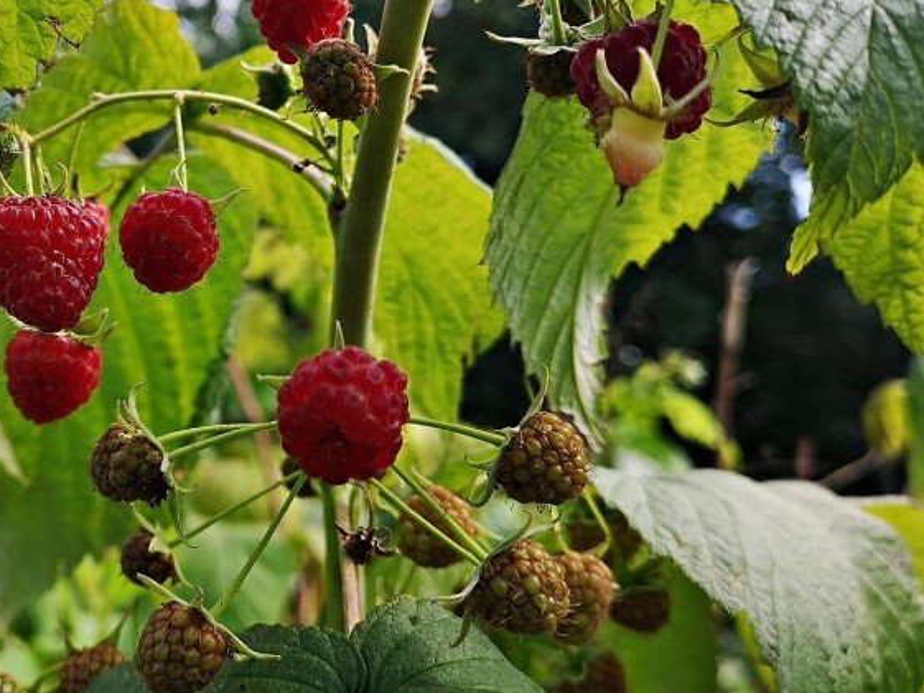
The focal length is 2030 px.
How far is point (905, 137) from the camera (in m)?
0.230
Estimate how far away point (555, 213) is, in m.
0.319
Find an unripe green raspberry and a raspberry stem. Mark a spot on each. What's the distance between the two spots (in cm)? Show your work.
Unripe green raspberry: pixel (521, 590), depth ≈ 26.3 cm
Raspberry stem: pixel (257, 548), depth ≈ 26.4 cm
Difference across the image ≈ 3.5 cm
Depth difference = 26.4 − 26.3 = 0.1 cm
Total distance = √(difference across the image² + depth difference²) = √(3.5² + 0.1²) = 3.5 cm
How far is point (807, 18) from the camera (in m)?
0.233
